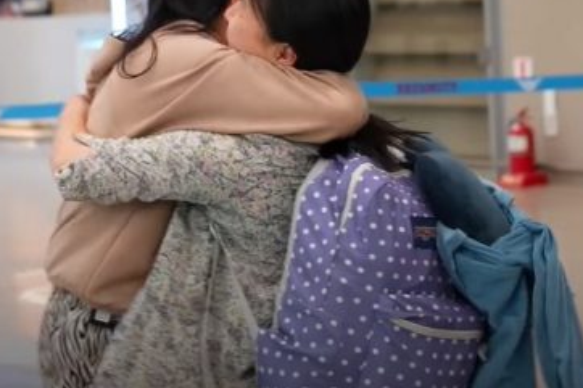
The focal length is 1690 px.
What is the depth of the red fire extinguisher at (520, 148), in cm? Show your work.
Opposite edges: (520, 109), (542, 185)
Physical span ≈ 39.0 cm
Span in pixels = √((542 − 520)² + (185 − 109)²) = 79 px
Distance = focal length × physical span ÷ span in pixels = 1690 × 39.0 ÷ 79 = 834.3 cm
